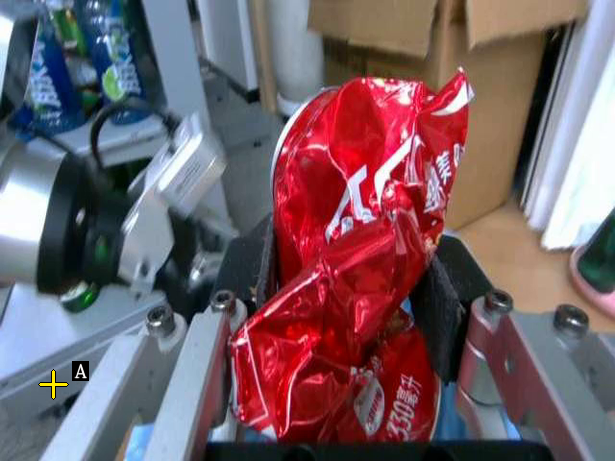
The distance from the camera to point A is 0.57 m.
